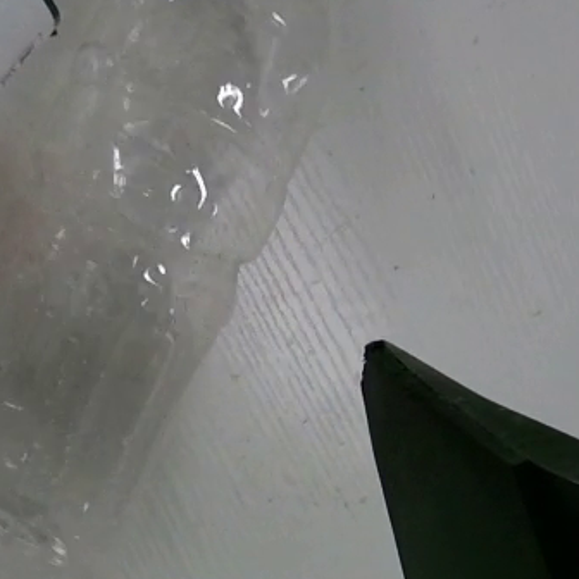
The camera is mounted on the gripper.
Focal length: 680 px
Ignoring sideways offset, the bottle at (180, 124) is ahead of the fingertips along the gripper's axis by 9 centimetres.
